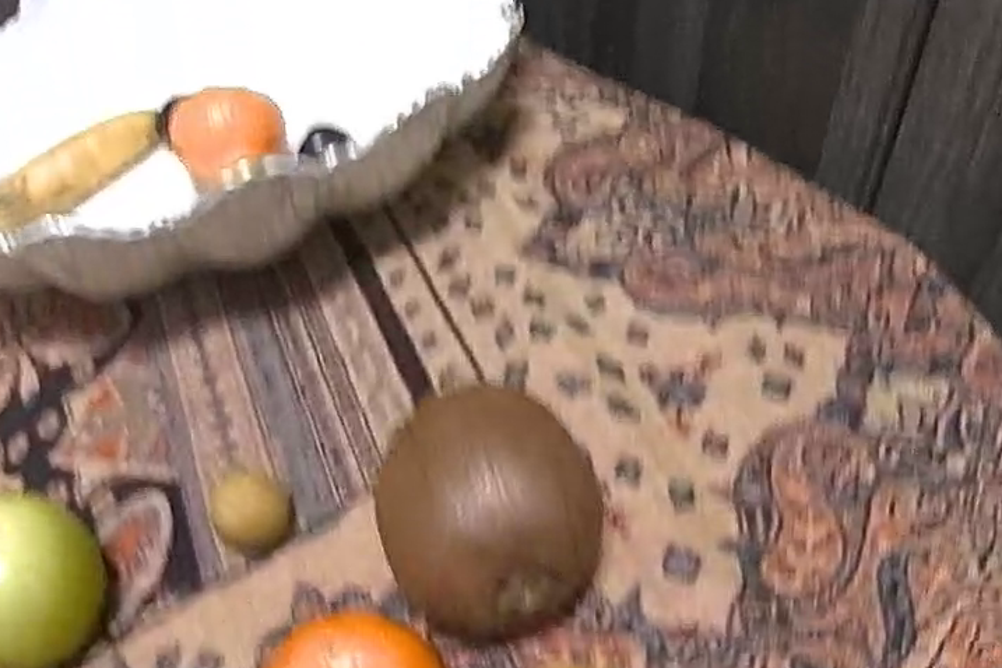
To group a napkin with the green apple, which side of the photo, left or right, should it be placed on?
left

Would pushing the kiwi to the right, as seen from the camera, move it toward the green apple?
no

